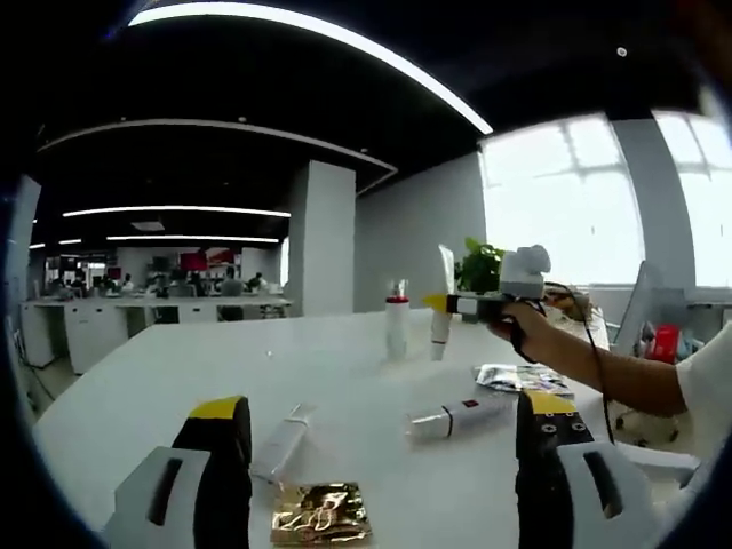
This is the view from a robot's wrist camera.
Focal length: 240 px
Looking through the camera, the small tube located at x=279, y=440 is about 15.7 cm away.
The Euclidean distance from the small tube located at x=279, y=440 to the upright red-collared bottle located at x=396, y=326 measures 34.5 cm.
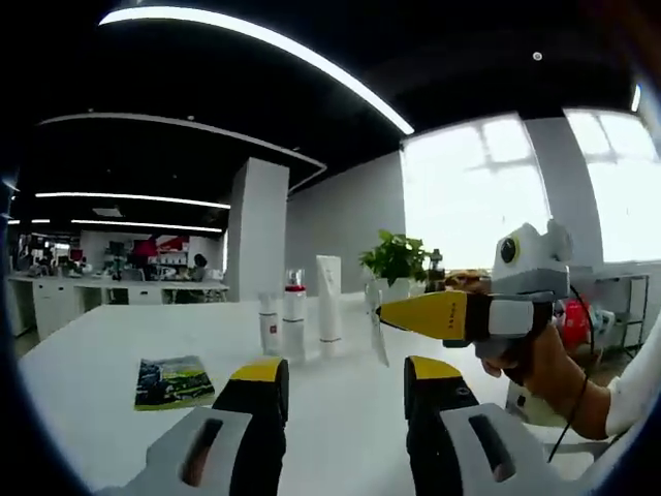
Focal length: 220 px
Looking through the camera, the red-capped bottle located at x=294, y=313 is about 33.9 cm away.
The Euclidean distance from the red-capped bottle located at x=294, y=313 to the small white bottle located at x=269, y=322 measures 7.8 cm.
